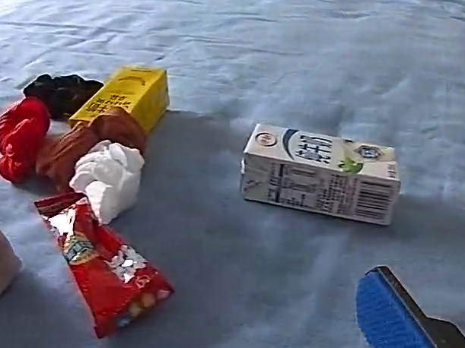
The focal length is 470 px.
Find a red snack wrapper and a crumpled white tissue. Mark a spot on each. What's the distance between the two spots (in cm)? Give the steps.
Red snack wrapper: at (121, 268), depth ≈ 24.8 cm
Crumpled white tissue: at (109, 177), depth ≈ 29.8 cm
Difference in the image plane ≈ 4.8 cm
Depth difference = 29.8 - 24.8 = 5.0 cm
Distance = √(difference in the image plane² + depth difference²) = √(4.8² + 5.0²) = 6.9 cm
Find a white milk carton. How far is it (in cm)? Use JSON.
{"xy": [323, 173], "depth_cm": 29.7}
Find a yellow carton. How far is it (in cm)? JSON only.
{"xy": [128, 93], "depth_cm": 41.8}
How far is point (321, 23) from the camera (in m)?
0.75
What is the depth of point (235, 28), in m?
0.73
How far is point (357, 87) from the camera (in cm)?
51.2
